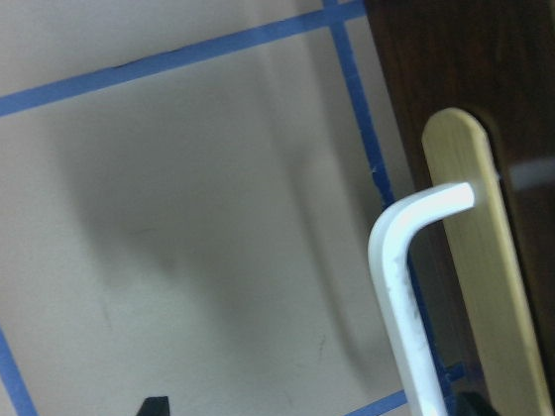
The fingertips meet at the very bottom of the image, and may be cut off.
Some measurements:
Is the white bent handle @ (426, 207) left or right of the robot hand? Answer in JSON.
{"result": "right"}
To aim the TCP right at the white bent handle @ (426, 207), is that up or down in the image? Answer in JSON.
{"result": "up"}
